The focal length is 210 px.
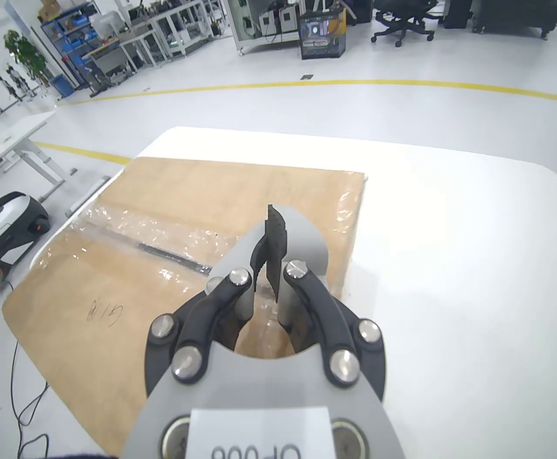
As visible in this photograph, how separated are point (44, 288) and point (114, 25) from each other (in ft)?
20.378

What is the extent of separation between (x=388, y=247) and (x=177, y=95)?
127.87 inches

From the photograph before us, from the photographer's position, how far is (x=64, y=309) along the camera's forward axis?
17.5 centimetres

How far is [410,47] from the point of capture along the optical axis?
204.2 cm

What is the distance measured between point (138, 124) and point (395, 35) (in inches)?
129.72

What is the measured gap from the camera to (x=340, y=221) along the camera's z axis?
0.510 feet

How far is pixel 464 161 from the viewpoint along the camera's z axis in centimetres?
34.3

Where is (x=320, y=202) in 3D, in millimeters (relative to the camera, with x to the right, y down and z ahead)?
(42, -17, 172)

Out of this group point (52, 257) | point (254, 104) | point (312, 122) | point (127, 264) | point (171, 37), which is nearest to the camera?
point (127, 264)

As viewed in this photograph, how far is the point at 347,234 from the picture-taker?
14.9 centimetres

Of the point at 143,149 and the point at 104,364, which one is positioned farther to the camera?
the point at 143,149

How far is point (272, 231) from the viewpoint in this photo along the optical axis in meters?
0.106

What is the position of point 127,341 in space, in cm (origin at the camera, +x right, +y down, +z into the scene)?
(-10.1, 8.4, 14.5)

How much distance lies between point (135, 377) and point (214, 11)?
6628mm

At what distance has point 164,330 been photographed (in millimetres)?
68

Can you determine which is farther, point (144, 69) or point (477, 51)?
point (144, 69)

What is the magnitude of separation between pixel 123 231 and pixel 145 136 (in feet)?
8.099

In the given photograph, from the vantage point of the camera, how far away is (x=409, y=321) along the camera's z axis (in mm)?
241

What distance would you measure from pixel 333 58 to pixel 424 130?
1.619 meters

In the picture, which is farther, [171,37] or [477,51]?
[171,37]

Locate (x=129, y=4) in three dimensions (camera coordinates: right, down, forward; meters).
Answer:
(-2.931, -4.612, 3.898)

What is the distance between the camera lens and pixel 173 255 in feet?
0.588

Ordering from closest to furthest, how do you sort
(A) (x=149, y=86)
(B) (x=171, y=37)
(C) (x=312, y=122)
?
(C) (x=312, y=122), (A) (x=149, y=86), (B) (x=171, y=37)
